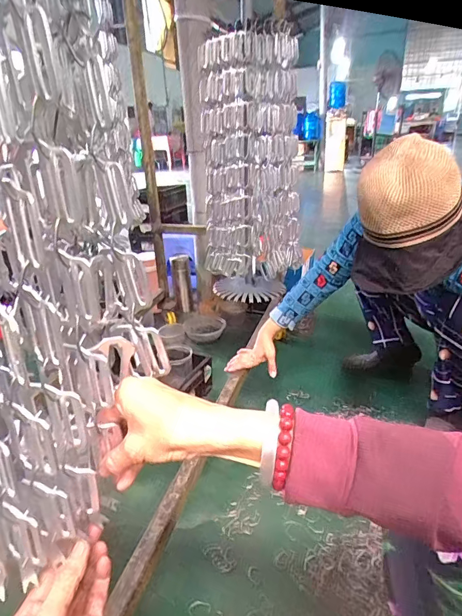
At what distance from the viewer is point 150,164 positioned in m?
1.399

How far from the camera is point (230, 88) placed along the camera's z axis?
885 mm

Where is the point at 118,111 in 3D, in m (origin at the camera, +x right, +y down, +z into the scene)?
(-0.296, -0.517, 1.060)

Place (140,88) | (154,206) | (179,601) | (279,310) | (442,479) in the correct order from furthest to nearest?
(154,206) > (140,88) > (279,310) > (179,601) > (442,479)

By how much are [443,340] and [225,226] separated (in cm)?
57.4

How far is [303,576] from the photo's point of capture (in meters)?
0.722

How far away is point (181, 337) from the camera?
152.6 centimetres

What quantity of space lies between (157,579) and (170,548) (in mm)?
62

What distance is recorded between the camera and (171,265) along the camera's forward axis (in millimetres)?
1728

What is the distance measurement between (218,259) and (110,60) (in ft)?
1.872

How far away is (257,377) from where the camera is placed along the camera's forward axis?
4.177ft

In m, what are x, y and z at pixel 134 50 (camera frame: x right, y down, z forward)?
(-0.290, -0.769, 1.205)

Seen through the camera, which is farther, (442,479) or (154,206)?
(154,206)

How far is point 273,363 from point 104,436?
75.0 centimetres

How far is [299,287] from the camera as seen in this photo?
103.4 centimetres

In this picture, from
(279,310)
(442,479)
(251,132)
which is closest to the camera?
(442,479)

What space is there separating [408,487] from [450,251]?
512 mm

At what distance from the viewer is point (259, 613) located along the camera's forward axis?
2.198 feet

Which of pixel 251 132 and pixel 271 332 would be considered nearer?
pixel 251 132

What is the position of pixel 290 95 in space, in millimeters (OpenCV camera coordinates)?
(129, -463, 878)

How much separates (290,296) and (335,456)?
78.7cm

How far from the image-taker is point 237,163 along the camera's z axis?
3.137ft

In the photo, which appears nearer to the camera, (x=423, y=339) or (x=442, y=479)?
(x=442, y=479)
